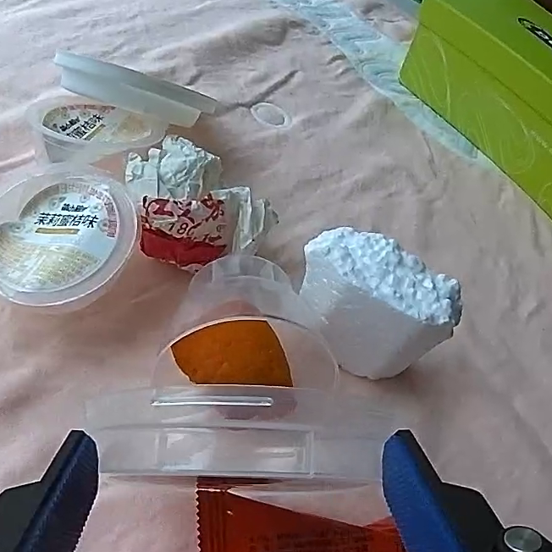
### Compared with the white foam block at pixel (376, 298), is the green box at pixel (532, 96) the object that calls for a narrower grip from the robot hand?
no

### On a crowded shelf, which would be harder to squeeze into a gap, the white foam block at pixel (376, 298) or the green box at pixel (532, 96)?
the green box

